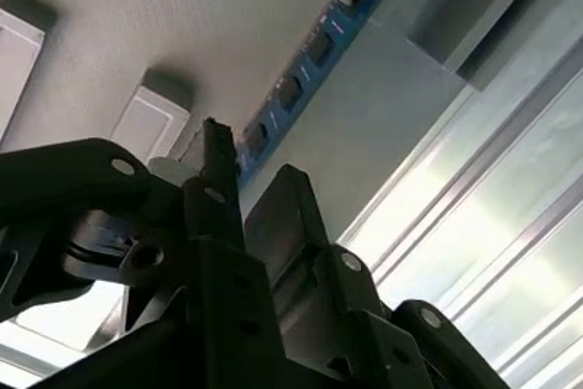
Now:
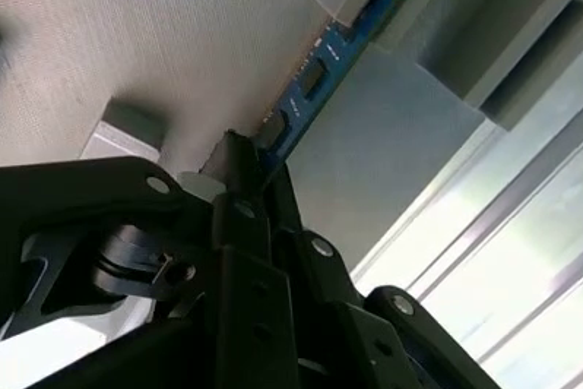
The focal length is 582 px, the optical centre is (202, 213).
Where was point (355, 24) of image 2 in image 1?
[355, 3]
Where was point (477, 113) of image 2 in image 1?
[456, 77]
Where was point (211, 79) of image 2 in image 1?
[232, 51]
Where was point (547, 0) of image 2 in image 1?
out of view
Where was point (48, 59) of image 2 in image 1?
[96, 34]
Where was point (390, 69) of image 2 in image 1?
[384, 42]
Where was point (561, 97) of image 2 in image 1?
[530, 65]
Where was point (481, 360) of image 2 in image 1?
[466, 302]
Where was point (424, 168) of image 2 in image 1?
[413, 128]
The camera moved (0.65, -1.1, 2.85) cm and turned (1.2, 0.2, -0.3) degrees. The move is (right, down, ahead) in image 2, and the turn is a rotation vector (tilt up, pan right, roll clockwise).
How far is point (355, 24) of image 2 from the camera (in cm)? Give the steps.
Match in image 1: (355, 3)
Lens distortion: small
With the camera's turn undone = (355, 3) rotated by (-1.2, -0.2, 0.3) degrees = (353, 18)
Disparity in y = 18 - 24 = -6 px, too small to triangulate
Depth ≈ 12.2 cm
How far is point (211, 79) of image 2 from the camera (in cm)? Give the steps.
Match in image 1: (232, 51)
Lens distortion: small
With the camera's turn undone = (232, 51) rotated by (-1.2, -0.2, 0.3) degrees = (231, 64)
Disparity in x = 231 - 211 = 20 px
Pixels from centre = 231 - 202 = 29 px
Depth = (focal length × move right - pixels from centre × move ahead) / disparity = (582 × 0.65 - 29 × 2.85) / 20 = (378.3 - 82.65) / 20 = 295.65 / 20 = 14.8 cm
